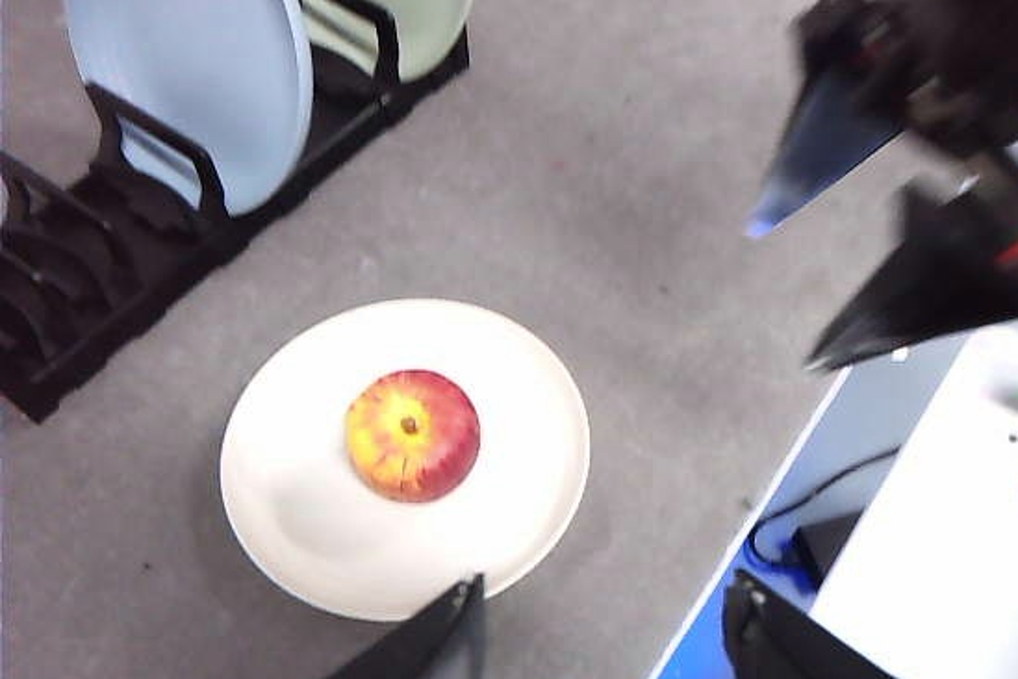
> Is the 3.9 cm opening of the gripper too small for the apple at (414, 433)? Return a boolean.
true
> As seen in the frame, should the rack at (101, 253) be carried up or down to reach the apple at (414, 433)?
down
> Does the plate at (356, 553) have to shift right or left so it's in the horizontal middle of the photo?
right
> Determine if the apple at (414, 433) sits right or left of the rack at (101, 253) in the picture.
right
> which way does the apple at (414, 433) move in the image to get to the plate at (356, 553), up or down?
down
